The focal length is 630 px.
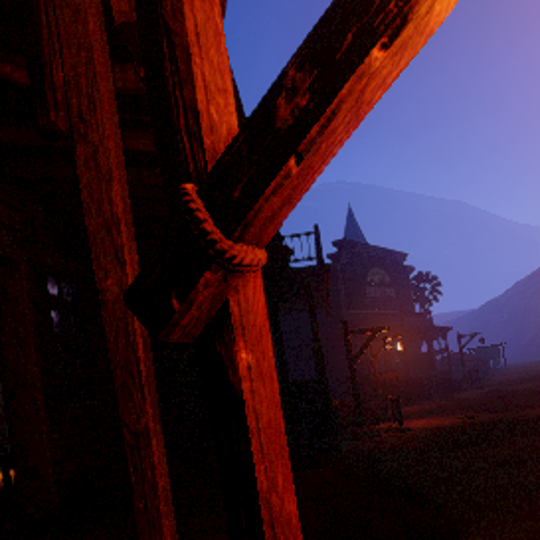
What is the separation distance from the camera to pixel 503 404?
20324mm

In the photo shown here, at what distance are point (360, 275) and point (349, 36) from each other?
34964mm

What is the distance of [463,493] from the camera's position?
8.09m

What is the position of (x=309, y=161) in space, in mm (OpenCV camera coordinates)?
(82, -200, 1262)

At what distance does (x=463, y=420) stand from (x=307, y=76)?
57.2ft

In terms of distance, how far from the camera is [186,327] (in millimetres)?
1345

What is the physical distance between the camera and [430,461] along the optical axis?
11120mm

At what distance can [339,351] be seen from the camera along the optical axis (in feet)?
109

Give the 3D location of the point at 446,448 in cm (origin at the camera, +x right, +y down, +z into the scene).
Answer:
(368, 373, 1248)

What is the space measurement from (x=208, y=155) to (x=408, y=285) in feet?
135

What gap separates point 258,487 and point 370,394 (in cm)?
2594

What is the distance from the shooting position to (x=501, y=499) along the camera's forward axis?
292 inches

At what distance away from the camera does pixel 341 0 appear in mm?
1227

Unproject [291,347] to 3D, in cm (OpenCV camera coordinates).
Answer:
(123, 418, 3263)

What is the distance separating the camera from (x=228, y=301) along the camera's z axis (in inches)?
54.5

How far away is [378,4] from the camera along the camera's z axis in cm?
119
